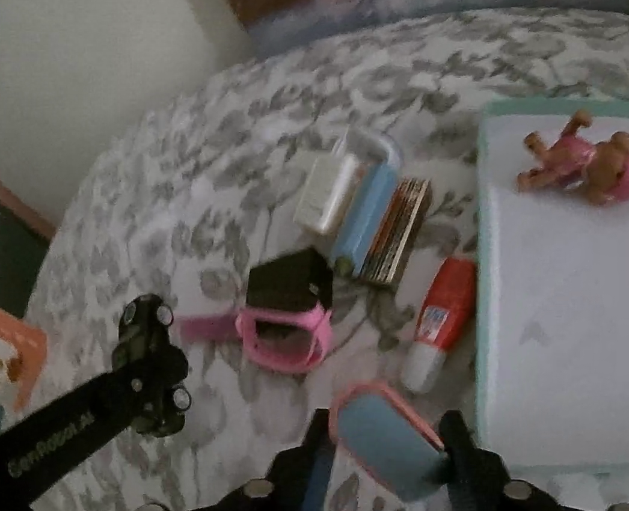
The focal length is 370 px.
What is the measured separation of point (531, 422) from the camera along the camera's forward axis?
0.14 metres

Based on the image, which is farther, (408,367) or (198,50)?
(198,50)

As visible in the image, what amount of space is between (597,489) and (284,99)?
453 millimetres

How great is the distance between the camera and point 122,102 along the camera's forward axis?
0.72 meters

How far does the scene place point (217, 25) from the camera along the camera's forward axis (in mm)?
547

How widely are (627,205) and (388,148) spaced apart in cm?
16.4

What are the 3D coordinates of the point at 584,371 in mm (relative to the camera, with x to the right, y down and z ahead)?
(132, 54, 140)

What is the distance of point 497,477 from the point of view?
2.71 inches

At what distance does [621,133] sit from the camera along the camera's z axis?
0.491ft

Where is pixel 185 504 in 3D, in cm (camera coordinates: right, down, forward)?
(-10.3, 17.1, 21.2)

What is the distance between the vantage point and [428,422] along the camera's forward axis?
6.68 inches

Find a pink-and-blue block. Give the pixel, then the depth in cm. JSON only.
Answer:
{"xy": [387, 440], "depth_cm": 9.3}

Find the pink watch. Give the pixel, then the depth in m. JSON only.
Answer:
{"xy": [285, 341], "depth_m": 0.237}

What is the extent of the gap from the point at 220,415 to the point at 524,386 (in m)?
0.20

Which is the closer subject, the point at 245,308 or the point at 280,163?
the point at 245,308

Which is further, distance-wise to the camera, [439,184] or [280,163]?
[280,163]

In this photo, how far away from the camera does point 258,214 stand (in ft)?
1.04

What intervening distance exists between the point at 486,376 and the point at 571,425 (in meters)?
0.05

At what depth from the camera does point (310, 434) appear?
3.85 inches
